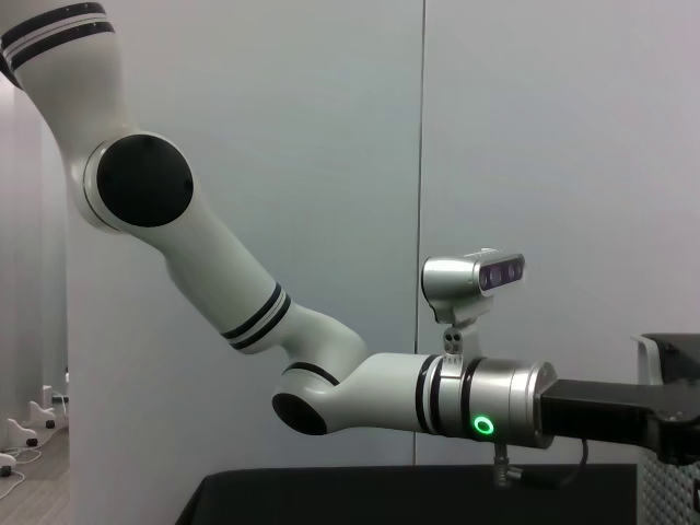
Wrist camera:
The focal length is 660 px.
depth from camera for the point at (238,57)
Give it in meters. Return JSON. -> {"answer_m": 0.740}
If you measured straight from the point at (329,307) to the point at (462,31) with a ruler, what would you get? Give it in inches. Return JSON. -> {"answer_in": 13.8}
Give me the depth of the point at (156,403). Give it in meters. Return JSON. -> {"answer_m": 0.744}
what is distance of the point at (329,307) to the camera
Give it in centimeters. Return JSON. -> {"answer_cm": 76.9}
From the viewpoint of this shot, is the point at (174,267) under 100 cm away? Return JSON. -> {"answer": true}
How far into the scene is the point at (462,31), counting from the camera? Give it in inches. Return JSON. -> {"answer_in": 29.9}
